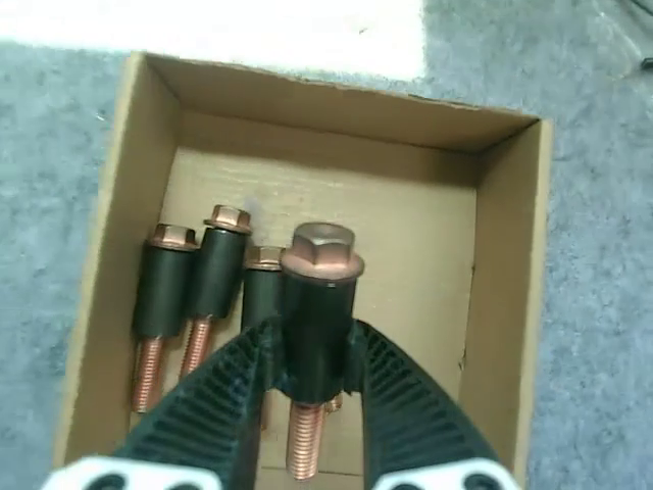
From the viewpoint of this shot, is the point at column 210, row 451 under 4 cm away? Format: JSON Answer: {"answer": false}
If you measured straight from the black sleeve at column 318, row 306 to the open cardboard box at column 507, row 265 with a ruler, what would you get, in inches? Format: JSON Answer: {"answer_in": 3.9}
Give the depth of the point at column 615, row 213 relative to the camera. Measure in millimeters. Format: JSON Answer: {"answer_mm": 223}
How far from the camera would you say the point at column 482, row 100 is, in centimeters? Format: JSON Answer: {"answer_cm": 22.1}
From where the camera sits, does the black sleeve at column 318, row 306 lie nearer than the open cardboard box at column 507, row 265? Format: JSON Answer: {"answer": true}
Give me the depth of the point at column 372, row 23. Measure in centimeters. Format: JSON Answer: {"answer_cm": 21.8}
